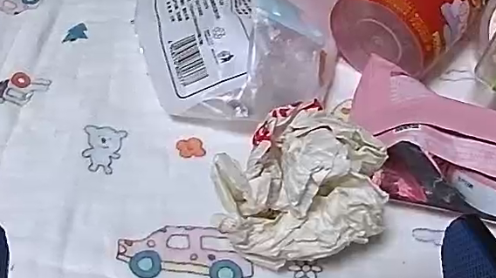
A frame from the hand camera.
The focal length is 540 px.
Hey, the place where the crumpled paper ball at column 301, row 187 is: how would the pink wrapper at column 476, row 148 have to move to get there, in the camera's left/right, up/down and forward/back? Left by 2.9 inches; down by 0.3 inches; back by 0.8 inches
Fingers open to 1 inch. Is the crumpled paper ball too wide for them? Yes
